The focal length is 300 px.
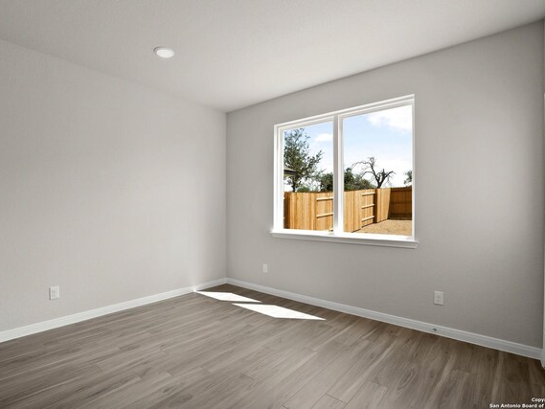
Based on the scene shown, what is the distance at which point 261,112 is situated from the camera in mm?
4439

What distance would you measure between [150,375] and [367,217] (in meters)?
2.65

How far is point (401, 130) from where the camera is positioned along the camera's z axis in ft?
10.8

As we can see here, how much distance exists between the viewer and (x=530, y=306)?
2524 mm

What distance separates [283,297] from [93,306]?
2309mm

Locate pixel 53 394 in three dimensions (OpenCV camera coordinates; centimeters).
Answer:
(-147, 127, 197)

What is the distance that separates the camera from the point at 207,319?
3.31m

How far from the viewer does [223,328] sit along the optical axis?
10.1 ft

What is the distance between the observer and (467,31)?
2.62 metres

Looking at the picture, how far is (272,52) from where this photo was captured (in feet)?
9.70

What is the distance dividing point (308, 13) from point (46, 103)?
269 cm

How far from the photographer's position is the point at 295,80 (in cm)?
367

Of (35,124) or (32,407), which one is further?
(35,124)

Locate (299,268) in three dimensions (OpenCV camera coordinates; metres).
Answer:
(0.35, 0.85, 3.98)

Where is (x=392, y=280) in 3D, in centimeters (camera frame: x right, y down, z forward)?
(127, 80, 321)

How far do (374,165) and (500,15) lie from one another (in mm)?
1622

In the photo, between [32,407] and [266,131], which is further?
[266,131]

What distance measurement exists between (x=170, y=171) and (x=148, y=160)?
33 centimetres

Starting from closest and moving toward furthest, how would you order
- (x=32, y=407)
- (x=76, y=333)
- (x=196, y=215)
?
(x=32, y=407) < (x=76, y=333) < (x=196, y=215)

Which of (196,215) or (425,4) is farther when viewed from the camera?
(196,215)

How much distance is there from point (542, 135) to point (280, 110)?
282 centimetres

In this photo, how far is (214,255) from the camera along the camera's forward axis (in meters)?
4.68

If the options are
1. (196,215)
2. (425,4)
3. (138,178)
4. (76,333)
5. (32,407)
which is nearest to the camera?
(32,407)
